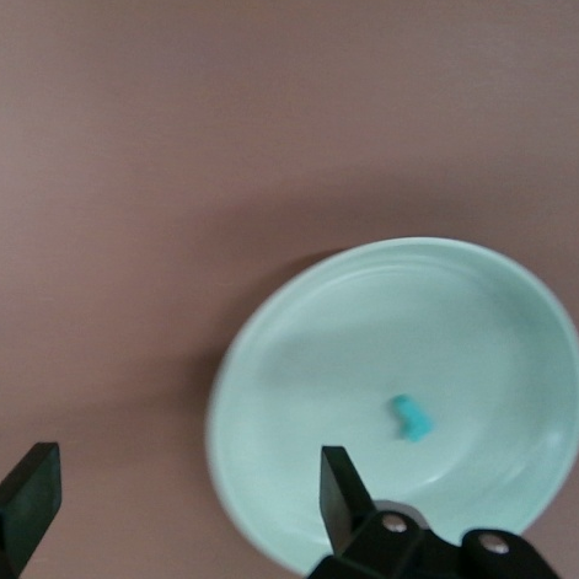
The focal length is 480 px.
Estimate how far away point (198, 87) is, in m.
0.231
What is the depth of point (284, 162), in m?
0.240
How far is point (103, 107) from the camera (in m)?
0.231
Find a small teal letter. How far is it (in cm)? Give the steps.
Location: (413, 418)
Edge pixels: (403, 395), (419, 439)
Apparent size = √((419 - 403)² + (439 - 395)²) = 47 px
Physical size ≈ 2.7 cm
Depth = focal length × physical size / apparent size = 480 × 2.7 / 47 = 27.6 cm
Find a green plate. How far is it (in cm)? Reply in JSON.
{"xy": [346, 346], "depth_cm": 25.5}
